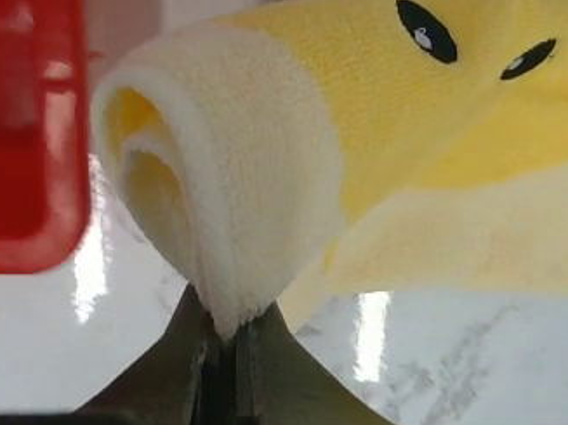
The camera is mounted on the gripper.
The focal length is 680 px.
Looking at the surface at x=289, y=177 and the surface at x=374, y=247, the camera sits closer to the surface at x=289, y=177.
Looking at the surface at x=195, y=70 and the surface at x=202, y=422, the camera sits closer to the surface at x=202, y=422.
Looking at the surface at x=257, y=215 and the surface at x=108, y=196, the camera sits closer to the surface at x=257, y=215.
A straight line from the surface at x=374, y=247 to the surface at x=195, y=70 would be 0.174 m long.
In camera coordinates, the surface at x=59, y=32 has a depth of 0.180 m.
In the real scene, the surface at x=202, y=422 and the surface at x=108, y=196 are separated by 0.210 m, point to point.
